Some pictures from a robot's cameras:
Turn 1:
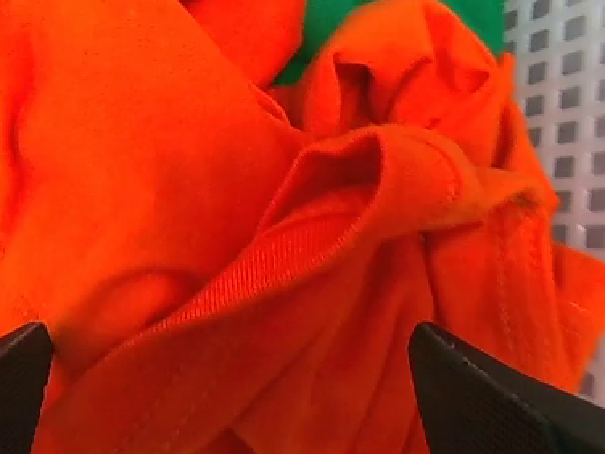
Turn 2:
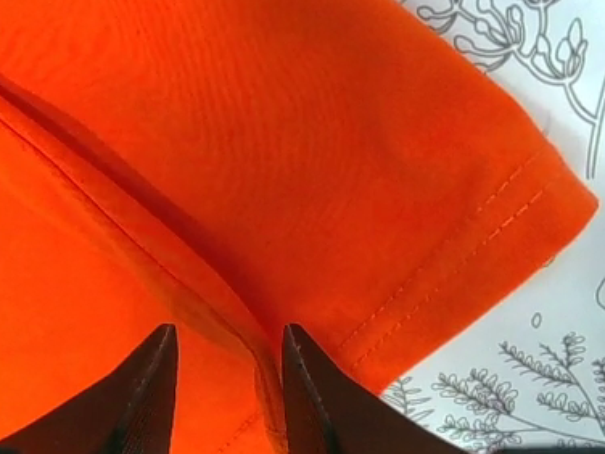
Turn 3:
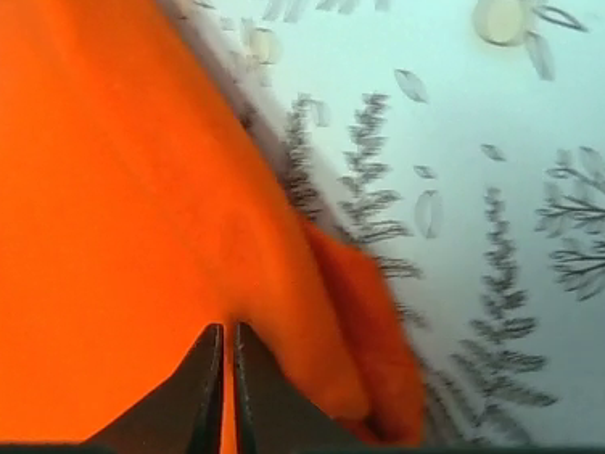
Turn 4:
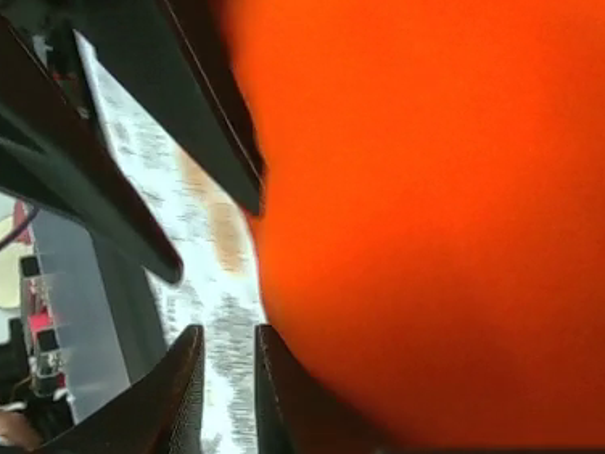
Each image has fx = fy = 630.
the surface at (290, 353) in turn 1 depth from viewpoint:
14 cm
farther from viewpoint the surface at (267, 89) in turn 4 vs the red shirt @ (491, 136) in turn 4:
the surface at (267, 89) in turn 4
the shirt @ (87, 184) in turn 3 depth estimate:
18 cm
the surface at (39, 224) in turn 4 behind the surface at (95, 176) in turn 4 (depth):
62 cm
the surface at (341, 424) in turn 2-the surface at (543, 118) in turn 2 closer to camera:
the surface at (341, 424) in turn 2
